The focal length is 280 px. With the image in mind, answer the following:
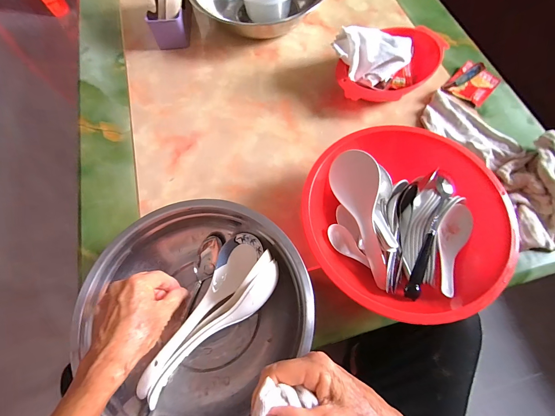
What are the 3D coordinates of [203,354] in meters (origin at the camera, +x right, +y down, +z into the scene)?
(-0.094, 0.186, 0.350)

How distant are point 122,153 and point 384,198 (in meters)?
0.43

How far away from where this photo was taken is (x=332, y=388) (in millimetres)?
226

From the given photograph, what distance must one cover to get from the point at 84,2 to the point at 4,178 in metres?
0.84

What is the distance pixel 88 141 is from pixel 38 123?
981 millimetres

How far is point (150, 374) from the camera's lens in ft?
1.01

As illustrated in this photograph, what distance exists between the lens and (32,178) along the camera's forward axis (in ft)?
3.60

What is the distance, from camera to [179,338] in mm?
325

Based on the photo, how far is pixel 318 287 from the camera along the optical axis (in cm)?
37.7

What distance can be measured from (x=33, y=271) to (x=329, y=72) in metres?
1.27

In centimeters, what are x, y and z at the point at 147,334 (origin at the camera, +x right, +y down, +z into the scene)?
(-12.7, 12.4, 27.0)

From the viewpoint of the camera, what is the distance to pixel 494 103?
0.49 metres

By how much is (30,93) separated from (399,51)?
58.50 inches

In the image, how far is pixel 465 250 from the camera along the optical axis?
1.188 ft

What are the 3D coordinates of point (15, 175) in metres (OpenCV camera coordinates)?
(-1.029, -0.127, 1.082)

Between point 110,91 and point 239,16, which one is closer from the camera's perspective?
point 110,91

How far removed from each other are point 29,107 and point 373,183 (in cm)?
148.0

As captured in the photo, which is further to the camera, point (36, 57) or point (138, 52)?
point (36, 57)

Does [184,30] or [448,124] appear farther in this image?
[184,30]

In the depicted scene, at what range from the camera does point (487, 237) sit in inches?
13.58

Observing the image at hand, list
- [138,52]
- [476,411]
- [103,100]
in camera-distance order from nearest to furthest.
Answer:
1. [103,100]
2. [138,52]
3. [476,411]

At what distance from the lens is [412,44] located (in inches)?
19.17

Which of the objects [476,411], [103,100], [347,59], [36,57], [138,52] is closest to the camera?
[347,59]
